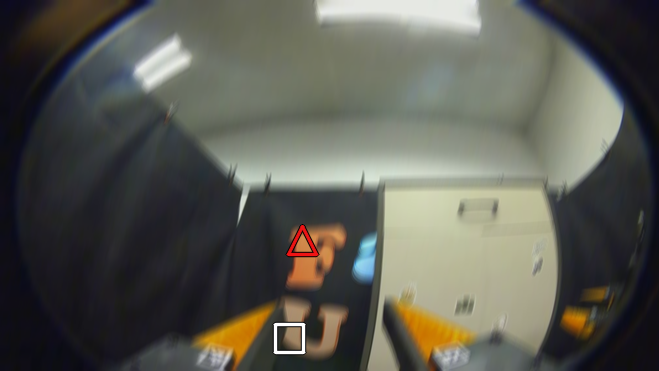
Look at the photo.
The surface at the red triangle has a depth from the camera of 37.3 inches.
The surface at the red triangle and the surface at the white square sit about 21.3 inches from each other.
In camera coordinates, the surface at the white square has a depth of 26.5 inches.
